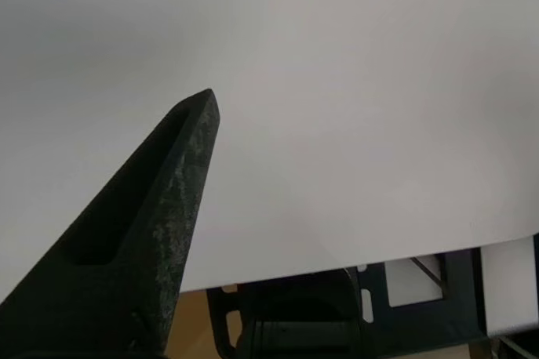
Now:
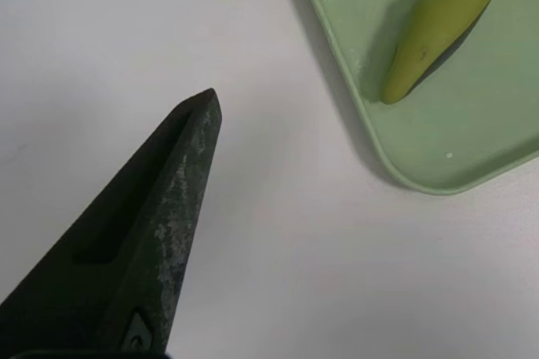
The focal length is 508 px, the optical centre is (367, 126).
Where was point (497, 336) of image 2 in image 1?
out of view
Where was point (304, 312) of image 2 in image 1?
[473, 23]
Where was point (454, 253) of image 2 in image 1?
out of view
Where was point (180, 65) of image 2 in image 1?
out of view
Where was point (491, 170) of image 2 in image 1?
out of view
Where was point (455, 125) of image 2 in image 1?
out of view
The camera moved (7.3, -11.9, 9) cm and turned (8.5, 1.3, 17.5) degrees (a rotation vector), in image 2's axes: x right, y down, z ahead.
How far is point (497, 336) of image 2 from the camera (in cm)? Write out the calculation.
In image 1: out of view, so can't triangulate
Estimated depth ≈ 24.9 cm
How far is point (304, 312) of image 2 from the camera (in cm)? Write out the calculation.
In image 1: (473, 23)
Lens distortion: small
With the camera's turn undone = (473, 23) rotated by (-8.5, -1.3, -17.5) degrees = (435, 74)
Disparity in y = 74 - 312 = -238 px
Pixels from centre = 74 - 126 = -52 px
Depth = (focal length · move down - pixels from centre · move ahead) / disparity = (508 · (-11.9) - (-52) · 9) / (-238) = (-6045.2 - (-468)) / (-238) = -5577.2 / (-238) = 23.4 cm
